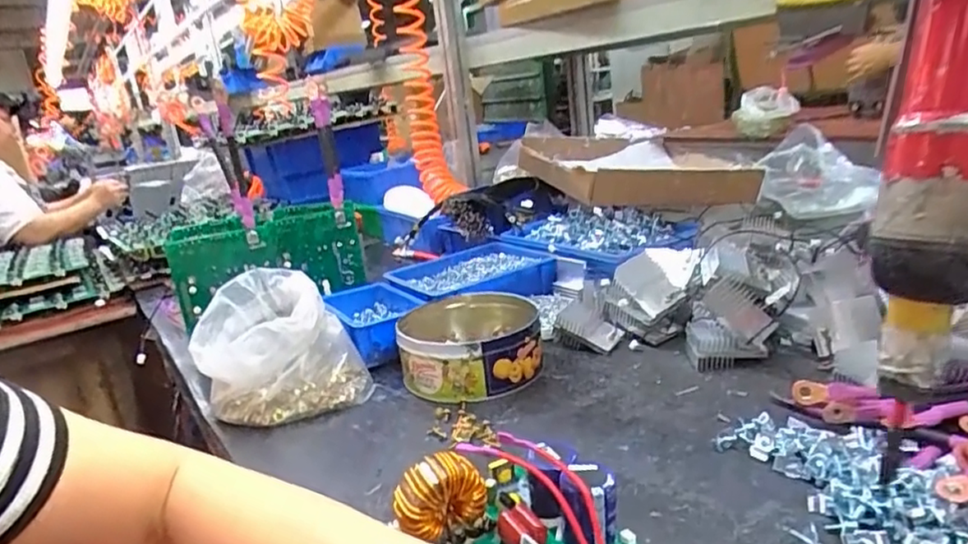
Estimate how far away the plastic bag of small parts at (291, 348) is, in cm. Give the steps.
Opposite edges: (245, 271), (302, 419)
Actual size ≈ 16.7 cm
Size in pixels = √((302 - 245)² + (419 - 271)²) = 159 px
Focal length ≈ 620 px
Depth = focal length · actual size / size in pixels = 620 · 16.7 / 159 = 65.1 cm
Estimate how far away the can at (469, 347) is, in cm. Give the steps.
Opposite edges: (397, 347), (542, 347)
Actual size ≈ 15.5 cm
Size in pixels = 542 - 397 = 145 px
Depth = focal length · actual size / size in pixels = 620 · 15.5 / 145 = 66.3 cm
